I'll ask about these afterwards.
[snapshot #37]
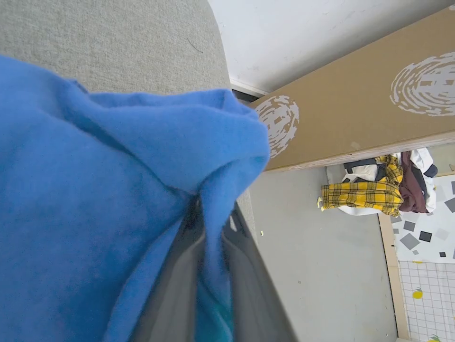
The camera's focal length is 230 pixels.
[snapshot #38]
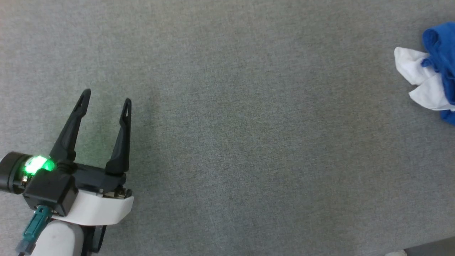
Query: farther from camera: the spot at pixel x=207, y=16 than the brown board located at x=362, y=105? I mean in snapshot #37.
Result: No
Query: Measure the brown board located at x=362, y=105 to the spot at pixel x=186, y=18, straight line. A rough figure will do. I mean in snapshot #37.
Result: Roughly 48 cm
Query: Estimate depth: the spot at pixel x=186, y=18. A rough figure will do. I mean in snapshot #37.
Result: Roughly 25 cm
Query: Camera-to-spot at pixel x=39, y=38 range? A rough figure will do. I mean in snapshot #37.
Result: Roughly 13 cm
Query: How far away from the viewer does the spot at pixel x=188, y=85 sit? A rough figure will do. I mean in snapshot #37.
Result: Roughly 22 cm
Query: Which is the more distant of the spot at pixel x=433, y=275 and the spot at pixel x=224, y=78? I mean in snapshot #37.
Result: The spot at pixel x=433, y=275
